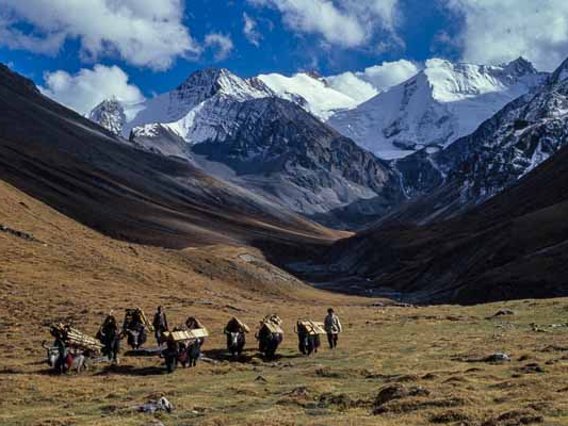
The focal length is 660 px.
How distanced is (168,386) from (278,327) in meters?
10.3

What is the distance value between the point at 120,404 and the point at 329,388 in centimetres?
771

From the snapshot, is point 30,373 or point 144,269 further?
point 144,269

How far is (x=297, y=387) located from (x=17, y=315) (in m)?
26.5

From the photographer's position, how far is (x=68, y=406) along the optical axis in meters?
23.7

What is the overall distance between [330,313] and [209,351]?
24.3 ft

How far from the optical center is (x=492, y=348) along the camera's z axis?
1296 inches

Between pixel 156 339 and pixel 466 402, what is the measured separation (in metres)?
24.5

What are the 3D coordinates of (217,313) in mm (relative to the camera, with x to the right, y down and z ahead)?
(-5626, 8584, 56114)

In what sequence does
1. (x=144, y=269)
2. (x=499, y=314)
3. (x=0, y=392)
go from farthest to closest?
(x=144, y=269), (x=499, y=314), (x=0, y=392)

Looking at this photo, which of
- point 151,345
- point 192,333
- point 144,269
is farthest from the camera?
point 144,269

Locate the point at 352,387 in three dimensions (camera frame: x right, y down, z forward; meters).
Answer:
(2.67, 6.82, 25.72)

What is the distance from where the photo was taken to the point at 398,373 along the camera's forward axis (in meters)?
27.8

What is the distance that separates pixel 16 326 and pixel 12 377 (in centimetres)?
1488

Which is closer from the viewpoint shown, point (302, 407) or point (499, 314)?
point (302, 407)

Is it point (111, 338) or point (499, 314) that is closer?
point (111, 338)

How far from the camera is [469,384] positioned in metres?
23.1

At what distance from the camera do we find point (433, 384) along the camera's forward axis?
23600 millimetres

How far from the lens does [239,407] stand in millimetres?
22773

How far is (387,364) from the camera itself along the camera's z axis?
30374 millimetres

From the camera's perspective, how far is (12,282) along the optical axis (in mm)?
53779

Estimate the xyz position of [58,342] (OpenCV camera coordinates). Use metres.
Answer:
(-10.23, 5.87, 29.93)

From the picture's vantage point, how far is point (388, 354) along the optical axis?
33959mm
